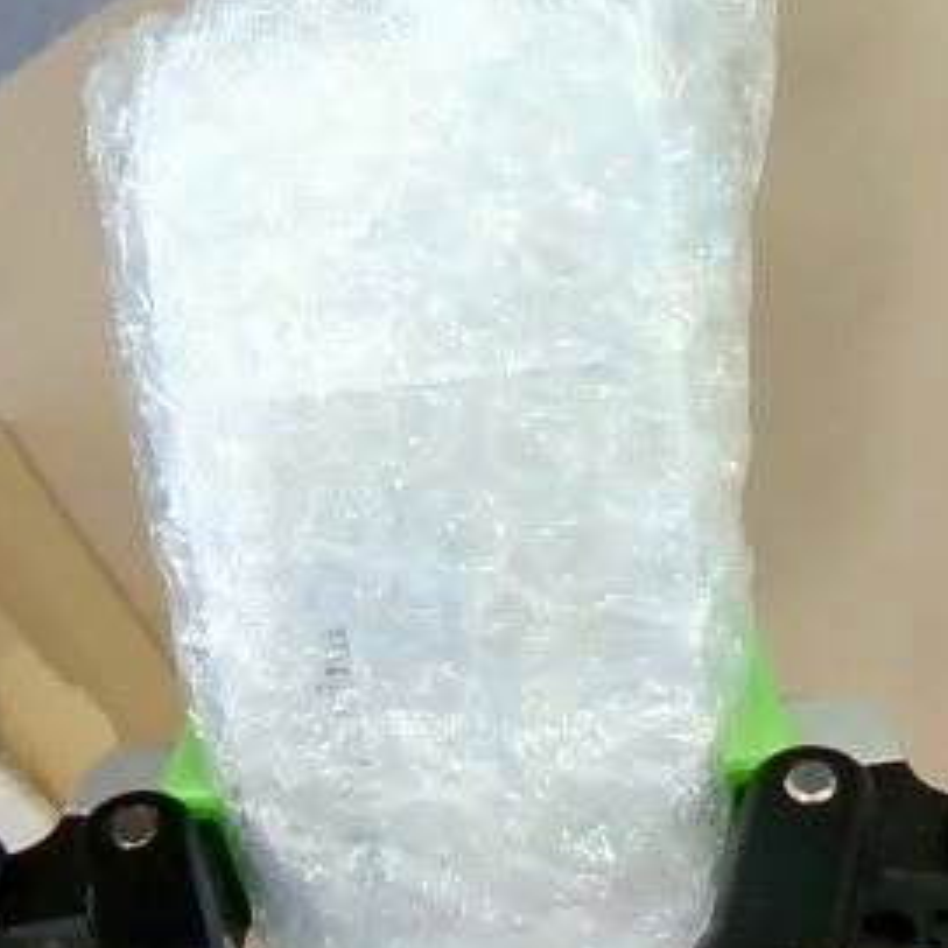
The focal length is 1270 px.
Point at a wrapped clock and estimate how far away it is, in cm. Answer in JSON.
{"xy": [453, 474], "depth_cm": 10.7}
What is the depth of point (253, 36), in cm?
10.5
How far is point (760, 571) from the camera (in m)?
0.490
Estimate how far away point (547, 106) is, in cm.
10.2
